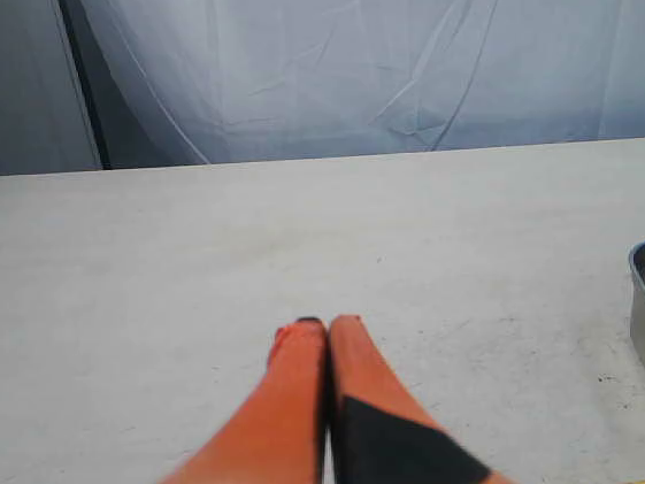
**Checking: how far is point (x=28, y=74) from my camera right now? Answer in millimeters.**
748 millimetres

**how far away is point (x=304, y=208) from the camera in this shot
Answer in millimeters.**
591 millimetres

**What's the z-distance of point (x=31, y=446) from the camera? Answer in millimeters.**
352 millimetres

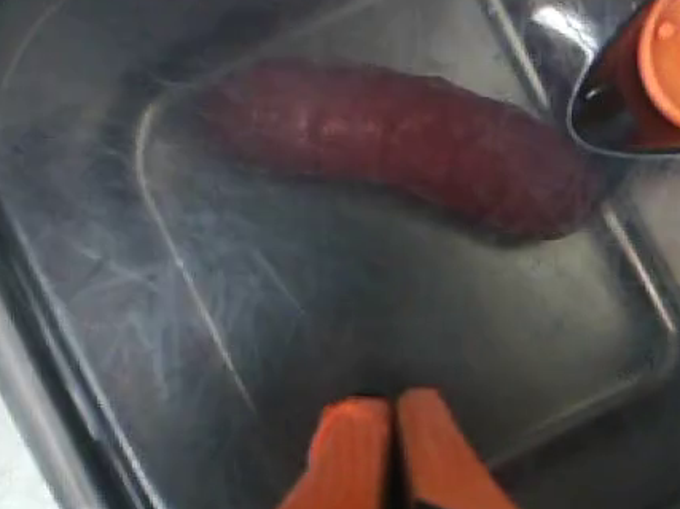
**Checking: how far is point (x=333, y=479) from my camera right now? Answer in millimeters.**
90 millimetres

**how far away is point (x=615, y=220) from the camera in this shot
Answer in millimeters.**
184 millimetres

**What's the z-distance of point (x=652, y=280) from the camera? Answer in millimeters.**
183 millimetres

